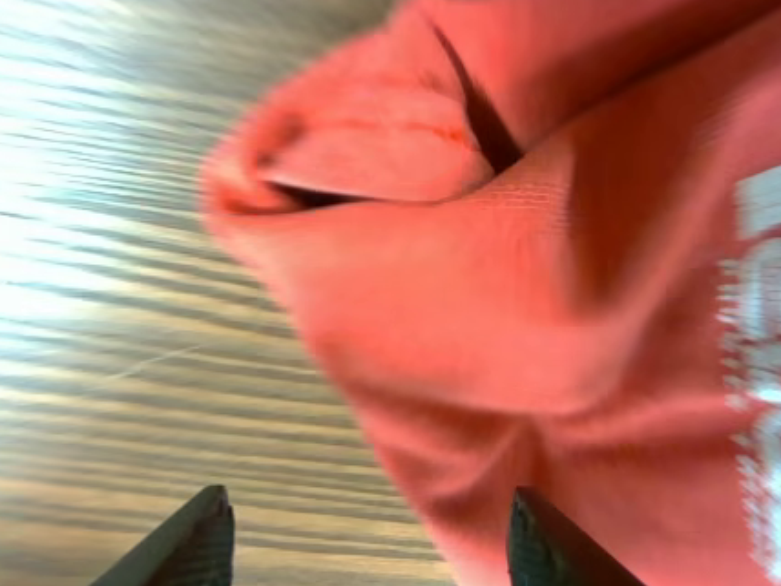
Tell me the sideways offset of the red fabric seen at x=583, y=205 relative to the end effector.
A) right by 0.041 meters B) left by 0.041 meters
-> A
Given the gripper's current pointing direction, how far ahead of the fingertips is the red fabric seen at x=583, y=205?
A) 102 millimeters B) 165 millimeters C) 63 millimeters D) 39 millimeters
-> D
